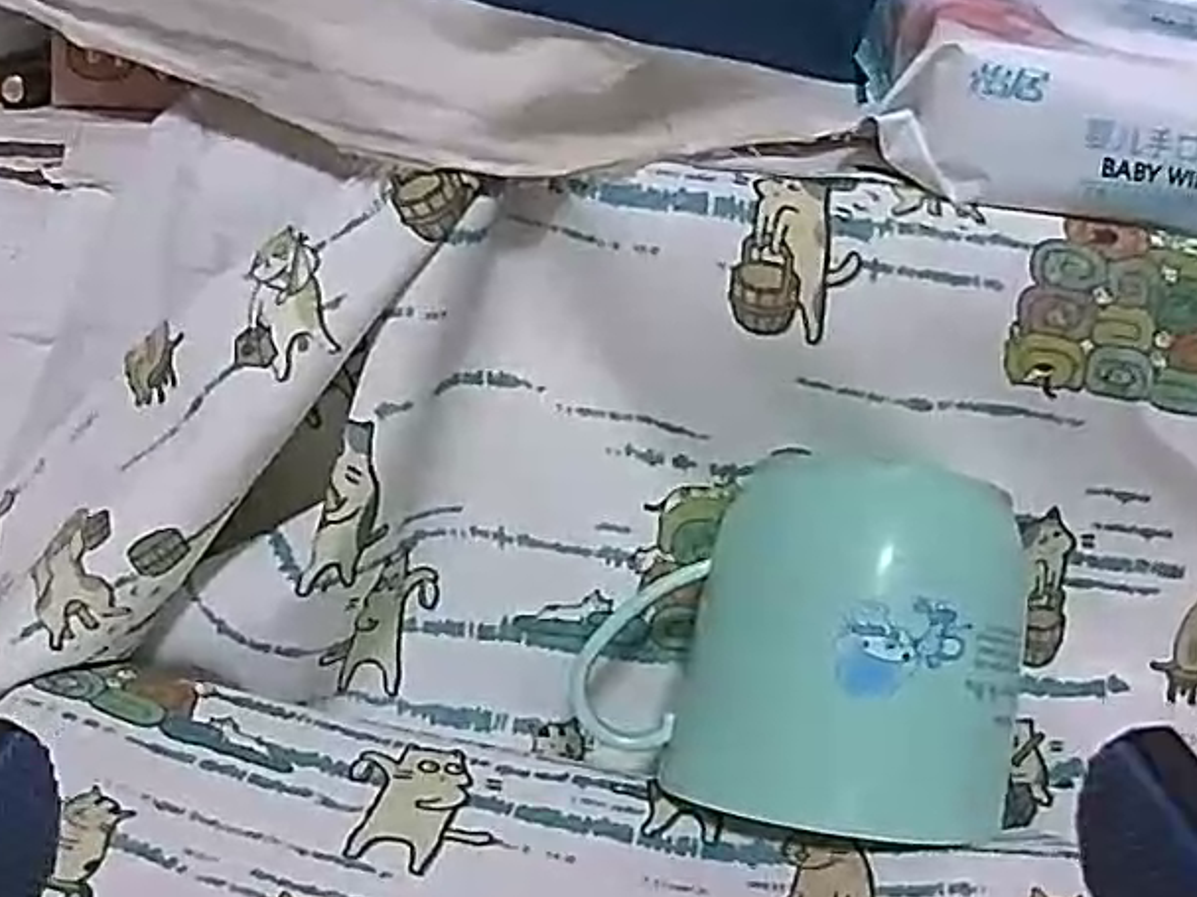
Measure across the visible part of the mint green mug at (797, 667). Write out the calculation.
True span: about 9.0 cm
Opposite edges: (777, 824), (825, 454)
Span in the image = sqrt((825 - 777)^2 + (824 - 454)^2) = 373 px
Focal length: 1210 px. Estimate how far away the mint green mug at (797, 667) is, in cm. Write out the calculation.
Distance = focal length * true span / span in the image = 1210 * 9.0 / 373 = 29.2 cm
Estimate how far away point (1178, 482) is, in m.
0.33
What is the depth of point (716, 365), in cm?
33.3
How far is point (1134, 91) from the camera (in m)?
0.30
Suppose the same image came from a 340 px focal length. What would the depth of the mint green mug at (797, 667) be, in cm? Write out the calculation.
Distance = focal length * true span / span in the image = 340 * 9.0 / 373 = 8.2 cm
